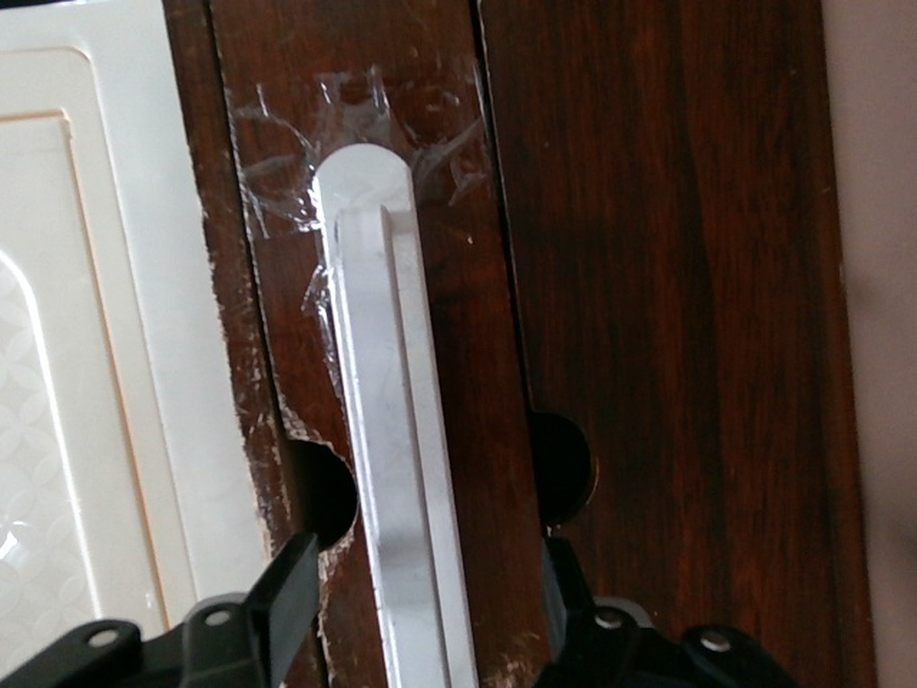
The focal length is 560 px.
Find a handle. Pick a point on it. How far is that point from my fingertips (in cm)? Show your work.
Where the fingertips would meet: at (421, 530), depth: about 16.3 cm
Handle: at (387, 429), depth: about 16.3 cm
Ahead = object depth - fingertip depth = 16.3 - 16.3 = 0.0 cm
Right of the fingertips: about -1.0 cm
Down from the fingertips: about -3.0 cm
Distance = sqrt(ahead^2 + right^2 + down^2) = sqrt(0.0^2 + (-1.0)^2 + (-3.0)^2) = 3.2 cm
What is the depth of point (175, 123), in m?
0.180
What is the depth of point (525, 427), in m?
0.187
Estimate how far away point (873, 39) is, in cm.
16.8
